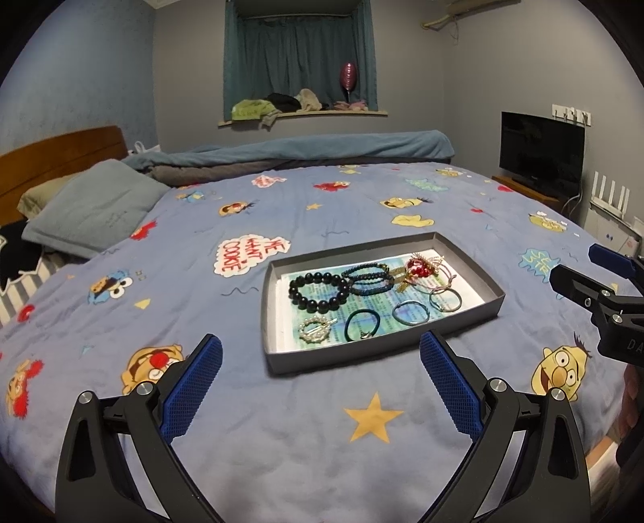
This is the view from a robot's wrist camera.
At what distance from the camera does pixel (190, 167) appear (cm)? Approx. 105.4 cm.
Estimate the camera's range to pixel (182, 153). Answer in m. Approx. 1.079 m.
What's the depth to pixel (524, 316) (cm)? Approx. 24.8 cm.
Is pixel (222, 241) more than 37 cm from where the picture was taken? Yes.
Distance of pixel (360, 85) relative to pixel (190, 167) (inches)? Approx. 82.6 in.
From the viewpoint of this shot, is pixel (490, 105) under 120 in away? Yes.
